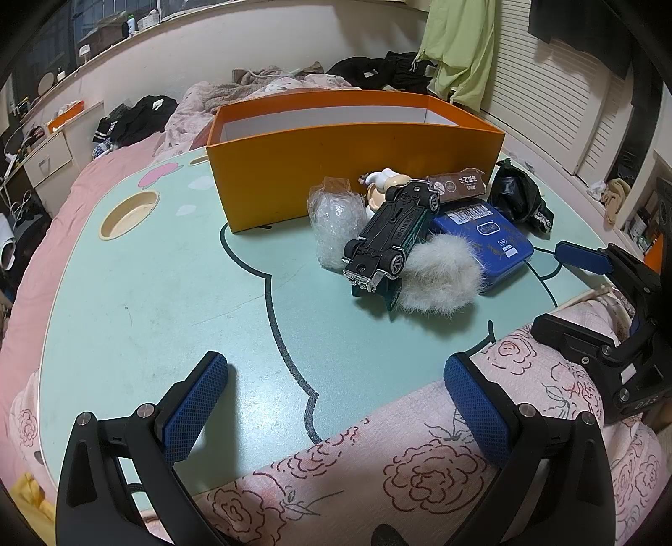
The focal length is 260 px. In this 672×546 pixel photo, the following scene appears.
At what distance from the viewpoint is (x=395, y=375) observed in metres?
0.121

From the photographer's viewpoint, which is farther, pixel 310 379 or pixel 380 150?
pixel 380 150

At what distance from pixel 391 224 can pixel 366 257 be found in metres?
0.024

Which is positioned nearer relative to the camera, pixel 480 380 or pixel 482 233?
pixel 480 380

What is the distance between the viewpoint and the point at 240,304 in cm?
13.9

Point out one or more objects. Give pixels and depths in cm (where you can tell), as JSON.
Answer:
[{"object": "table", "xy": [147, 303], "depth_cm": 13.3}, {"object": "orange box", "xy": [349, 164], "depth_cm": 16.6}, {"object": "fluffy ball", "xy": [441, 279]}, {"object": "toy car", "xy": [389, 233], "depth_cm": 12.8}]

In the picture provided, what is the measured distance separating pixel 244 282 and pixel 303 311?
41 mm

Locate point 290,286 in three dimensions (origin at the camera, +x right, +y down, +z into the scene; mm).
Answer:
(-26, 0, 149)

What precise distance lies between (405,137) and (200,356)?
7.54 inches

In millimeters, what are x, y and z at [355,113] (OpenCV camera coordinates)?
(23, -193, 244)

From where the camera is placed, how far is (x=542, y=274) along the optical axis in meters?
0.165

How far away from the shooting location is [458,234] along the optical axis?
155mm

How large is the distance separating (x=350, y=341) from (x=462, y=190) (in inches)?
5.48

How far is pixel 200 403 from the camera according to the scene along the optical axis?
82mm

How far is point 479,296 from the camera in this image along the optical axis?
152 mm

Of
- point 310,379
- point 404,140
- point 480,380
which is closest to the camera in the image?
point 480,380

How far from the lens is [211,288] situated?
0.144 m

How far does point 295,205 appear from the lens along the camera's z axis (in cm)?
18.0
